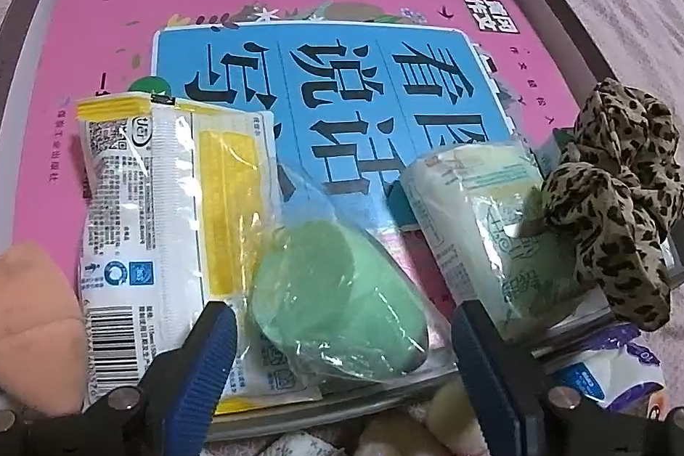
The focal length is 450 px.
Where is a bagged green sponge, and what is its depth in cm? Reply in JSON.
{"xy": [330, 304], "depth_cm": 11.4}
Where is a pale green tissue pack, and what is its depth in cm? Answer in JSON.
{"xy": [467, 210], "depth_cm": 15.3}
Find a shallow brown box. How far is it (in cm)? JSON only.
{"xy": [11, 64], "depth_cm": 14.6}
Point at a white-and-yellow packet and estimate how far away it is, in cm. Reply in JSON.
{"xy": [155, 224], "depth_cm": 13.5}
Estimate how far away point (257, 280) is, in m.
0.127
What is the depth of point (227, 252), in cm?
13.9
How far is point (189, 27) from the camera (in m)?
0.195
